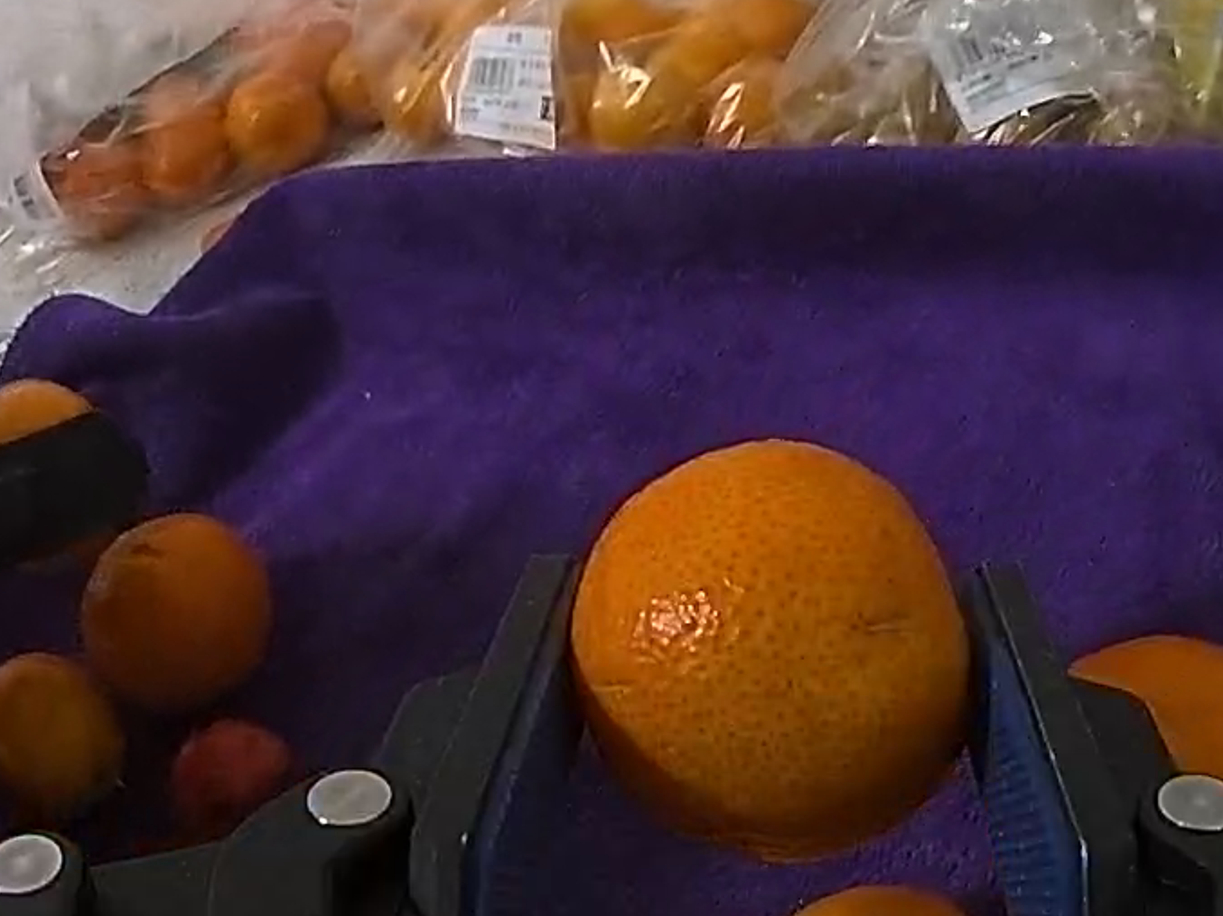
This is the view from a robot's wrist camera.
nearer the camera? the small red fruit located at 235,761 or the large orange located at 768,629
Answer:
the large orange
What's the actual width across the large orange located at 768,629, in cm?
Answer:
3.7 centimetres
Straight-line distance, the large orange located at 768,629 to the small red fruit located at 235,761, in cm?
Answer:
12.2 centimetres
